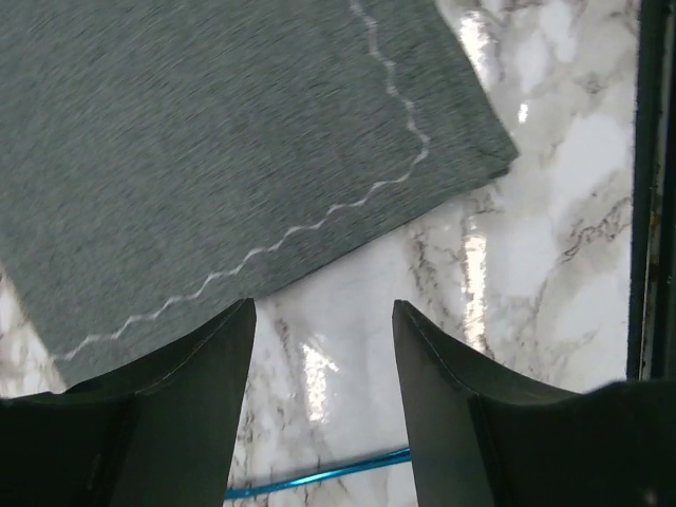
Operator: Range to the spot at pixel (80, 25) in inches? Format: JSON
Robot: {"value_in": 7.8}
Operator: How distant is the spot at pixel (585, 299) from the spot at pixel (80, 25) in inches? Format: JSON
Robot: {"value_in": 11.0}
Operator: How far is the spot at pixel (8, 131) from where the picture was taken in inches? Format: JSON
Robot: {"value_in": 8.3}
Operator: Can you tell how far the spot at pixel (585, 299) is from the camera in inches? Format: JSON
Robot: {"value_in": 7.9}
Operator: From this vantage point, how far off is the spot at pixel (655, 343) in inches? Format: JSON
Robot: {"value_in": 7.9}
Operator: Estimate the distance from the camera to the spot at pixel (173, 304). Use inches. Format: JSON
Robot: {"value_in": 8.2}
